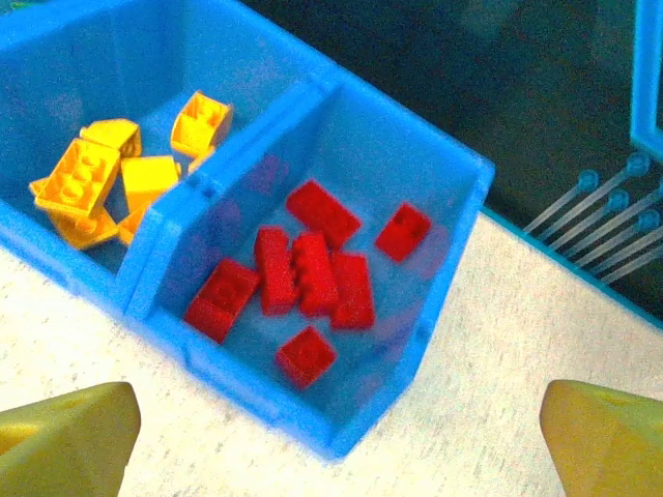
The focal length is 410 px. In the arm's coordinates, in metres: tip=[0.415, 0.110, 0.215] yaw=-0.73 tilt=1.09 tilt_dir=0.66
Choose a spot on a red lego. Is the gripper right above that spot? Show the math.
Red lego: pixel (321, 212)
Going straight down, the gripper lands at: (234, 482)
Error right in the picture ≈ 0.046 m
Error up in the picture ≈ 0.209 m
Picture right, in the arm's axes = (cos(yaw), sin(yaw)) = (cos(-0.73), sin(-0.73)) = (0.745, -0.667)
Picture up, in the arm's axes = (-sin(yaw), cos(yaw)) = (0.667, 0.745)
Move = error right × picture right + error up × picture up = 0.046 × (0.745, -0.667) + 0.209 × (0.667, 0.745) = (0.174, 0.125) m
Goal = tip + move = (0.415, 0.110) + (0.174, 0.125) = (0.589, 0.235) m
Distance to move = √(0.174² + 0.125²) = 0.214 m
Lined up (within 0.02 m)? 0.214 ≥ 0.02, so no
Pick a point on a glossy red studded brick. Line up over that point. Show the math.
Glossy red studded brick: pixel (408, 227)
Going straight down, the gripper lands at: (234, 482)
Error right in the picture ≈ 0.121 m
Error up in the picture ≈ 0.199 m
Picture right, in the arm's axes = (cos(yaw), sin(yaw)) = (cos(-0.73), sin(-0.73)) = (0.745, -0.667)
Picture up, in the arm's axes = (-sin(yaw), cos(yaw)) = (0.667, 0.745)
Move = error right × picture right + error up × picture up = 0.121 × (0.745, -0.667) + 0.199 × (0.667, 0.745) = (0.223, 0.068) m
Goal = tip + move = (0.415, 0.110) + (0.223, 0.068) = (0.638, 0.178) m
Distance to move = √(0.223² + 0.068²) = 0.233 m
Lined up before moving (within 0.02 m)? 0.233 ≥ 0.02, so no
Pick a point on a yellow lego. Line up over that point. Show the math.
Yellow lego: pixel (203, 123)
Going straight down, the gripper lands at: (234, 482)
Error right in the picture ≈ -0.066 m
Error up in the picture ≈ 0.259 m
Picture right, in the arm's axes = (cos(yaw), sin(yaw)) = (cos(-0.73), sin(-0.73)) = (0.745, -0.667)
Picture up, in the arm's axes = (-sin(yaw), cos(yaw)) = (0.667, 0.745)
Move = error right × picture right + error up × picture up = -0.066 × (0.745, -0.667) + 0.259 × (0.667, 0.745) = (0.124, 0.237) m
Goal = tip + move = (0.415, 0.110) + (0.124, 0.237) = (0.539, 0.347) m
Distance to move = √(0.124² + 0.237²) = 0.267 m
Lined up before moving (within 0.02 m)? 0.267 ≥ 0.02, so no
